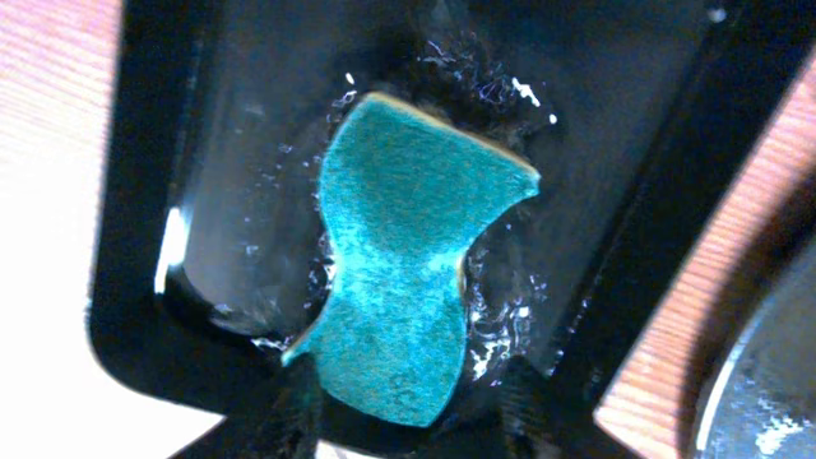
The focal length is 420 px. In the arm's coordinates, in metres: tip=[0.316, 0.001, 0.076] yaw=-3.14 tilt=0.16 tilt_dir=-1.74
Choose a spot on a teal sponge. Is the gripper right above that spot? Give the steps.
Teal sponge: at (415, 255)
Going straight down, the gripper lands at: (404, 284)
Offset right in the image ~ 0.003 m
Offset up in the image ~ 0.011 m
Image right, in the arm's axes = (cos(yaw), sin(yaw)) = (cos(-3.14), sin(-3.14)) = (-1.000, -0.002)
Image up, in the arm's axes = (-sin(yaw), cos(yaw)) = (0.002, -1.000)
Move = offset right * image right + offset up * image up = 0.003 * (-1.000, -0.002) + 0.011 * (0.002, -1.000) = (-0.003, -0.011) m
Goal = tip + move = (0.316, 0.001) + (-0.003, -0.011) = (0.313, -0.010) m
Length of the move = sqrt((-0.003)**2 + (-0.011)**2) = 0.011 m
Lined up (within 0.02 m)? 0.011 < 0.02, so yes
